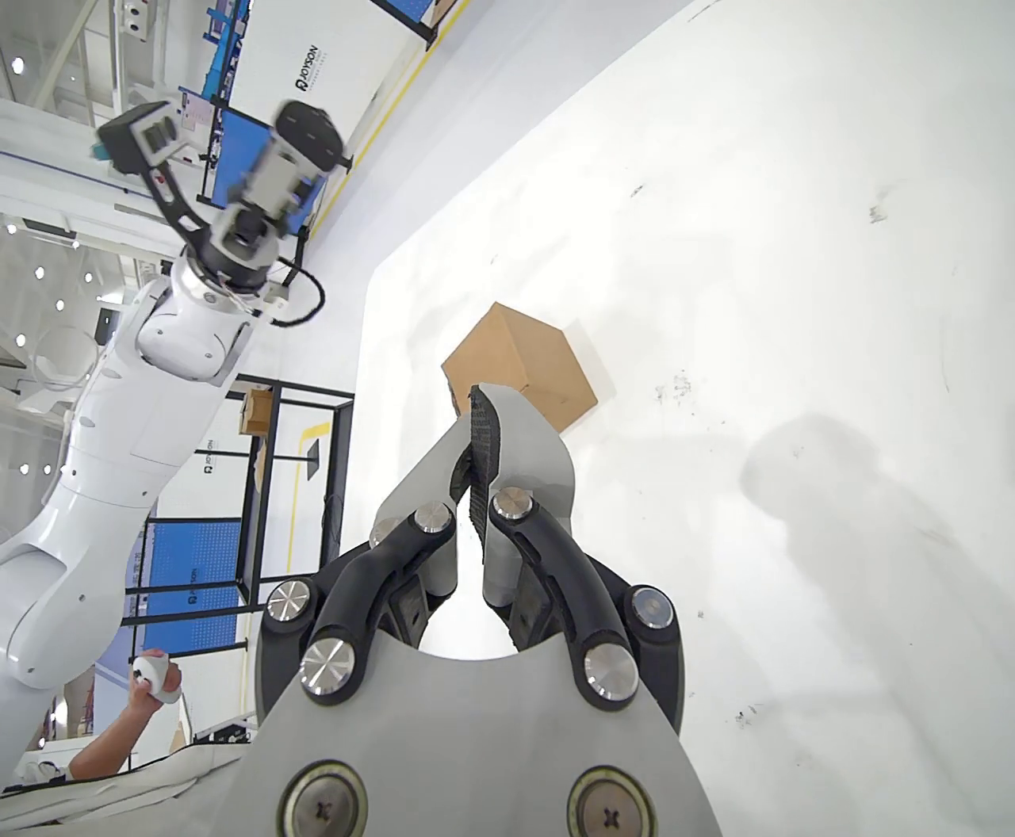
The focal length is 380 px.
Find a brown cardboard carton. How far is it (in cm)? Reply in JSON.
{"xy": [512, 349], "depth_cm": 27.9}
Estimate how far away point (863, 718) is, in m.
0.150
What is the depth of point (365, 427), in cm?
64.5
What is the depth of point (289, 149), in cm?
31.3
